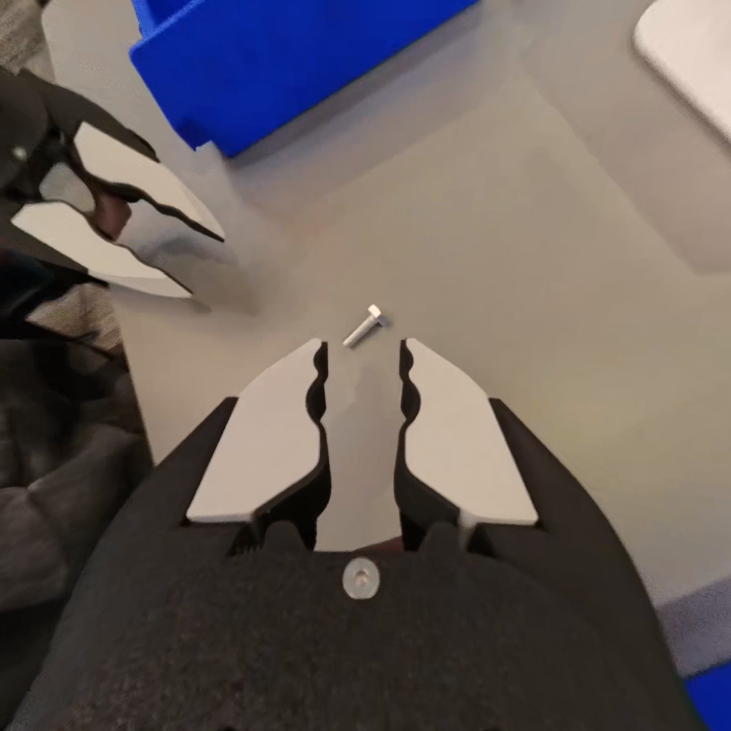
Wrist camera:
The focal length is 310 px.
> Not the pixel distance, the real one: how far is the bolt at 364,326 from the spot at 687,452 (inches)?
roughly 8.3 inches
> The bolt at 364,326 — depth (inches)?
roughly 9.1 inches
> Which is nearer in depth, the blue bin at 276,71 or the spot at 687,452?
the spot at 687,452
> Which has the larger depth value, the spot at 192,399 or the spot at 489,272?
the spot at 192,399
